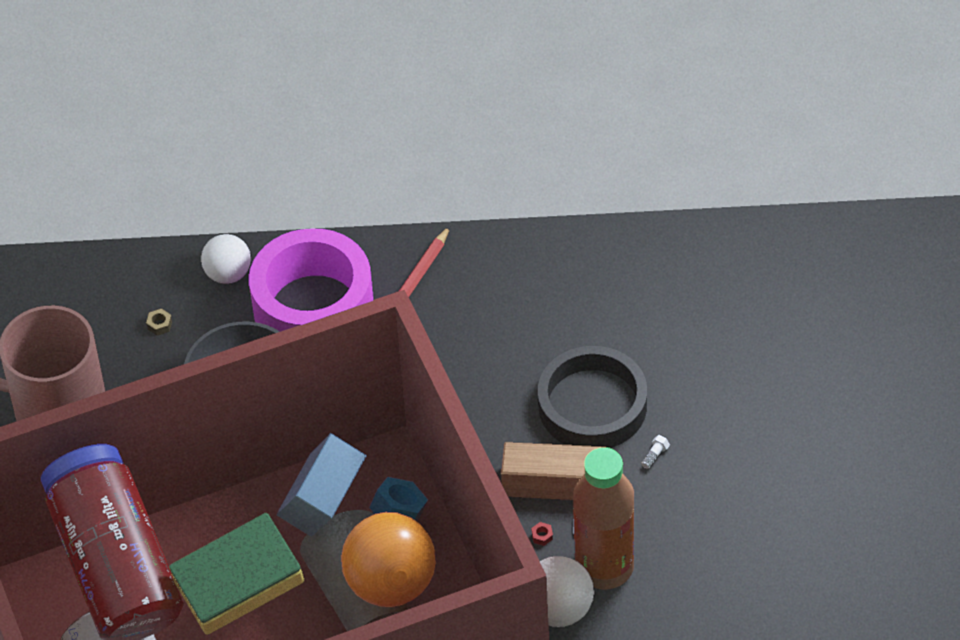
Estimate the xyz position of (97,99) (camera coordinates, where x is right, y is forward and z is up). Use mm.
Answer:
(-462, 4171, 267)

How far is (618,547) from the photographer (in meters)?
2.781

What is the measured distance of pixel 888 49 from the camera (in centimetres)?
417.4

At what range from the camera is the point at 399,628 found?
261.0cm

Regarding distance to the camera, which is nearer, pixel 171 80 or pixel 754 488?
pixel 754 488

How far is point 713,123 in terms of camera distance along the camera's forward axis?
4114mm

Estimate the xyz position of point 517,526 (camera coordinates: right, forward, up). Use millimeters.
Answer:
(29, 2662, -159)

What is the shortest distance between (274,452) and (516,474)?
0.671 ft

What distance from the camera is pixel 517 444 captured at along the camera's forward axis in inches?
113.07

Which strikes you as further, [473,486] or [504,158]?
[504,158]

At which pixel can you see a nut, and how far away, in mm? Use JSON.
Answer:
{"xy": [542, 528], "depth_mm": 2858}

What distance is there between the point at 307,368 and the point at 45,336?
255 millimetres

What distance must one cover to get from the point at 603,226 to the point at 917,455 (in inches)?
14.22

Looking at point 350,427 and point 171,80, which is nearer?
point 350,427

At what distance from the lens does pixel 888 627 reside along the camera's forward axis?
9.167 ft

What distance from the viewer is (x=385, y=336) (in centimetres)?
282.1

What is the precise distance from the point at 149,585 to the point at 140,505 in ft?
0.244

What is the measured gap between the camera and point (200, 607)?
8.733 ft
